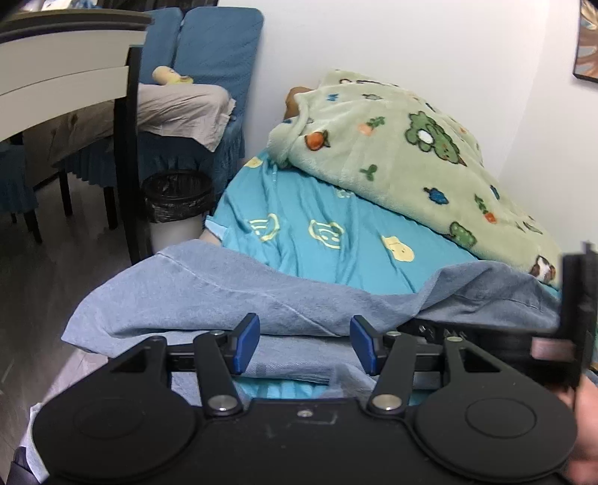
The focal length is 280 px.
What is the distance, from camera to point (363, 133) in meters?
0.577

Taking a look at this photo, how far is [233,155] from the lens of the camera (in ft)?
2.924

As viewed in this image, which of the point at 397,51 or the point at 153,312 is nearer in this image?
the point at 153,312

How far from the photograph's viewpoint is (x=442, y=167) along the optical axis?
1.865ft

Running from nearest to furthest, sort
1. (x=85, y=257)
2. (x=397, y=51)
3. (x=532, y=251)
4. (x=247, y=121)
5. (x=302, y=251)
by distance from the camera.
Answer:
(x=302, y=251), (x=532, y=251), (x=85, y=257), (x=397, y=51), (x=247, y=121)

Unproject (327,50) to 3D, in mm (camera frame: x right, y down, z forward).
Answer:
(86, -803, 869)

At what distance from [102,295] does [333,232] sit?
1.126 ft

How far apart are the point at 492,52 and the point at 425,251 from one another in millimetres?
1094

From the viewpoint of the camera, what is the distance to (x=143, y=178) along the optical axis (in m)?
0.760

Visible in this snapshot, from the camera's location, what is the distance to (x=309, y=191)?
0.541m

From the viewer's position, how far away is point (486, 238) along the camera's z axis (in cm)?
51.7

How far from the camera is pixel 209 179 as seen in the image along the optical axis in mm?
778

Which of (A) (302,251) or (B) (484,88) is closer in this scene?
(A) (302,251)

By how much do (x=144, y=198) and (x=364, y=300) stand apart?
25.39 inches

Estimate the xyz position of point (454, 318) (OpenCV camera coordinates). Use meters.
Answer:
(0.199, 0.085, 0.329)

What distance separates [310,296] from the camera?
0.255 metres

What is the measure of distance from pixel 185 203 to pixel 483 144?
4.048 ft

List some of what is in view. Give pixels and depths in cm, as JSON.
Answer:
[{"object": "turquoise sheet", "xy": [318, 209], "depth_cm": 49.6}, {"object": "dark table leg", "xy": [127, 149], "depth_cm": 49.6}, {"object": "light blue denim garment", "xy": [209, 299], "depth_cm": 26.0}, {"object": "green cartoon-print fleece blanket", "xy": [392, 149], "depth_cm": 56.5}, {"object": "black liner", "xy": [176, 202], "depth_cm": 65.7}]
